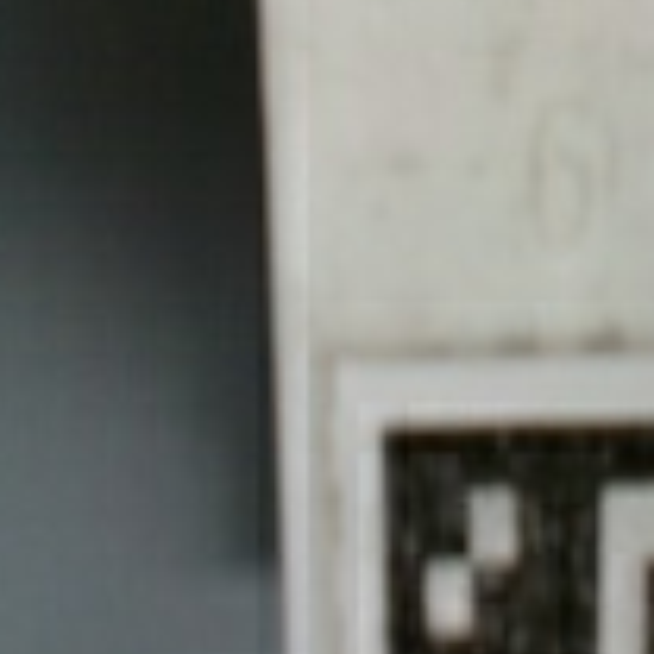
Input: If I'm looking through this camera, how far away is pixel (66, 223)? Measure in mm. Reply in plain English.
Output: From the viewpoint of this photo, pixel (66, 223) is 95 mm away.
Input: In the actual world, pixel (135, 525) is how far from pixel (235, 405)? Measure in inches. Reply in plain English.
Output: A straight line from pixel (135, 525) to pixel (235, 405) would be 0.5 in long.
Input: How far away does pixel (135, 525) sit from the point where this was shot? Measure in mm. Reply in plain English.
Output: Pixel (135, 525) has a depth from the camera of 101 mm.
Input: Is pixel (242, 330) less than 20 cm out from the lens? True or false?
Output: true
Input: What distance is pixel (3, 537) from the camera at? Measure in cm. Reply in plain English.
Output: From the viewpoint of this photo, pixel (3, 537) is 10.3 cm away.
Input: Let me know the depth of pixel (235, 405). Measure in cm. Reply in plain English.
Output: Pixel (235, 405) has a depth from the camera of 9.7 cm.
